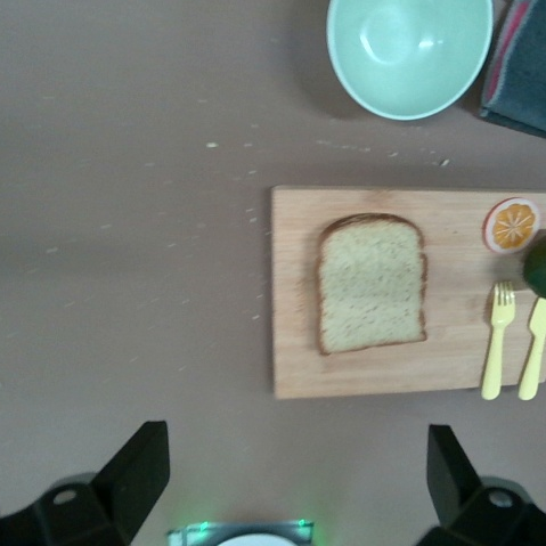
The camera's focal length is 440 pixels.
On the horizontal axis of the image, the gripper is positioned relative to the orange slice at (511, 225) on the left.
Gripper direction (vertical, image) to get away from the orange slice at (511, 225): down.
